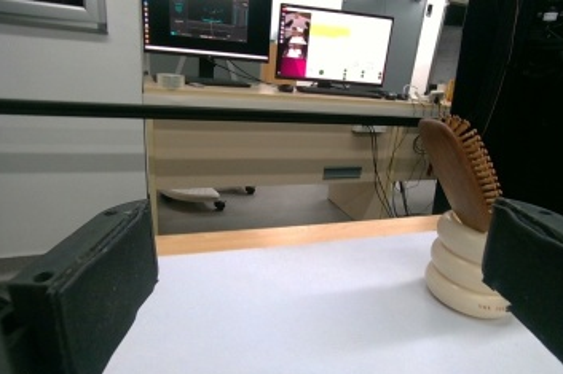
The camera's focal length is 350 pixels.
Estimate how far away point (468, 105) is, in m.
1.461
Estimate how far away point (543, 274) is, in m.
0.073
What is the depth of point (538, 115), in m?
1.435
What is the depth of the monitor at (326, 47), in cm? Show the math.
Actual size ≈ 59.3 cm
Endpoints: (278, 42), (386, 55)
Apparent size = √((386 - 278)² + (55 - 42)²) = 109 px
Depth = focal length × actual size / apparent size = 350 × 59.3 / 109 = 190.4 cm
